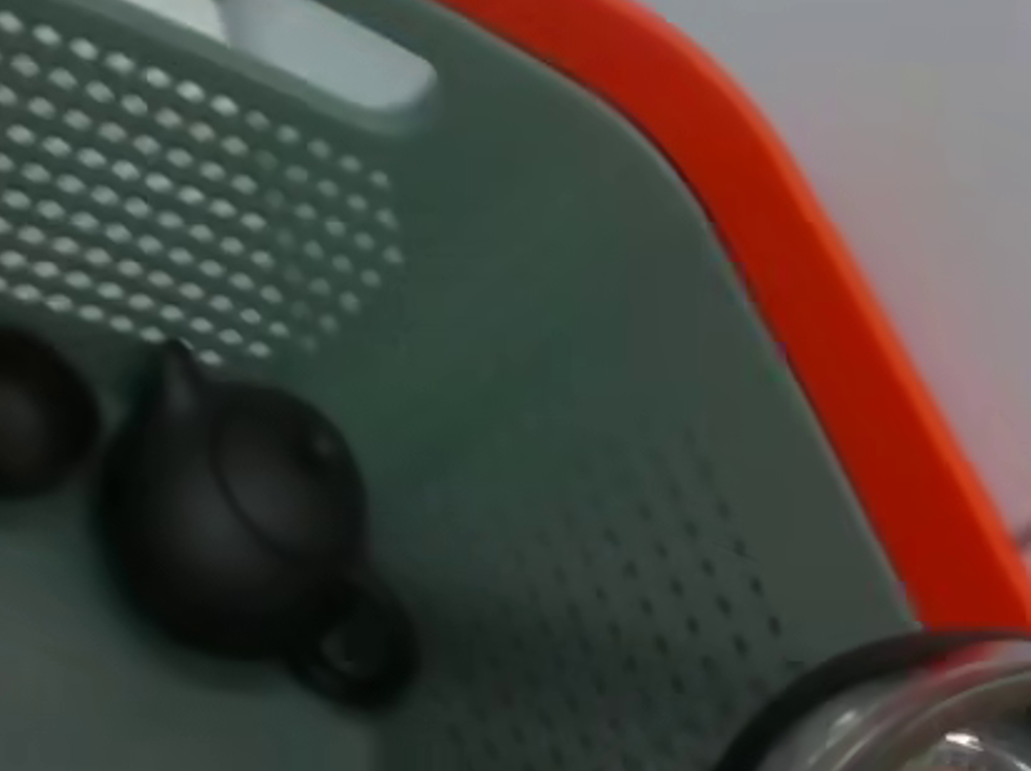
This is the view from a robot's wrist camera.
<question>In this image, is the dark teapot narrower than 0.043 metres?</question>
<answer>no</answer>
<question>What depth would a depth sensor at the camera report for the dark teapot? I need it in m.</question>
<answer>~0.388 metres</answer>
